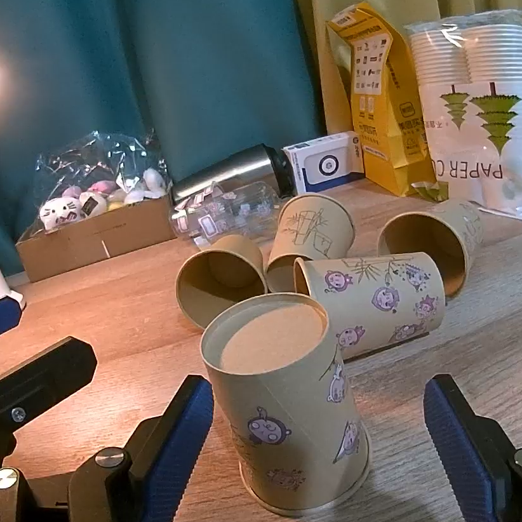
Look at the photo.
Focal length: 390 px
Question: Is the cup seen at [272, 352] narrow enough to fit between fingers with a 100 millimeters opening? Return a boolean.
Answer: True

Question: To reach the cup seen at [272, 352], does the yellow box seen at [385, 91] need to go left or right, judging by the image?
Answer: Left

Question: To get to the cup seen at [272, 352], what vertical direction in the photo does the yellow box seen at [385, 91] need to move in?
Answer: Down

